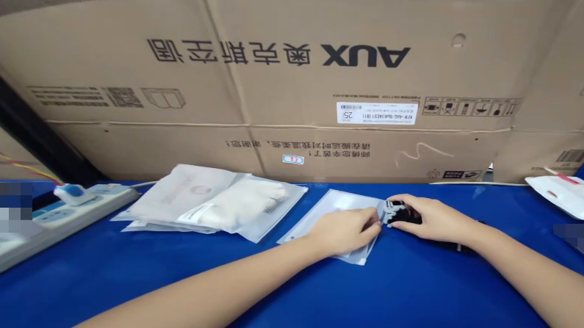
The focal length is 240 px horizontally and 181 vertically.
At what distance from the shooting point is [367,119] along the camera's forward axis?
1.423 ft

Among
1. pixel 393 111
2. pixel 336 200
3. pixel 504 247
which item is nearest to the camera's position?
pixel 504 247

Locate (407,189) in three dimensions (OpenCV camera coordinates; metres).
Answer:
(0.285, 0.079, 0.539)

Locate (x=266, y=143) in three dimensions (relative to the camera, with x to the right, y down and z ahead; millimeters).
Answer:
(-44, -52, 530)

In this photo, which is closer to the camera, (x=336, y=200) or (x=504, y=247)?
(x=504, y=247)

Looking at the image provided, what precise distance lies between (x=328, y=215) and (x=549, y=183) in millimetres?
480

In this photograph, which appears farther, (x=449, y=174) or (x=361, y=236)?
(x=449, y=174)

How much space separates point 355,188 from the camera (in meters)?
0.565

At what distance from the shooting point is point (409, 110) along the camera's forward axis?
0.401 metres

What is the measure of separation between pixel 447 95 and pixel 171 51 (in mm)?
438

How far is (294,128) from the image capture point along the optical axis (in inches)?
19.37

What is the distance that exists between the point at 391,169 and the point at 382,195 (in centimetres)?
10.2

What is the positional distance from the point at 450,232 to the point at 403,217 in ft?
0.291

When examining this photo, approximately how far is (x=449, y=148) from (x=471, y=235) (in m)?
0.263

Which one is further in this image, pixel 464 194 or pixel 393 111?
pixel 464 194

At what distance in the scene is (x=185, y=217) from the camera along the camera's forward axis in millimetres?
423

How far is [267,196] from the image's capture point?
0.474m

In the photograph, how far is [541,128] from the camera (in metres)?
0.365

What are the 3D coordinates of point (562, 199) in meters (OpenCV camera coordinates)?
(0.515, 0.082, 0.319)

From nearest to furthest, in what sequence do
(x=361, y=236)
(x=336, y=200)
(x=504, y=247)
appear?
(x=504, y=247) → (x=361, y=236) → (x=336, y=200)

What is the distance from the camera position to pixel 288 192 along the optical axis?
49.9 cm

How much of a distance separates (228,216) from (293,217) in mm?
102

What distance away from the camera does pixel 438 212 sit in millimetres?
288
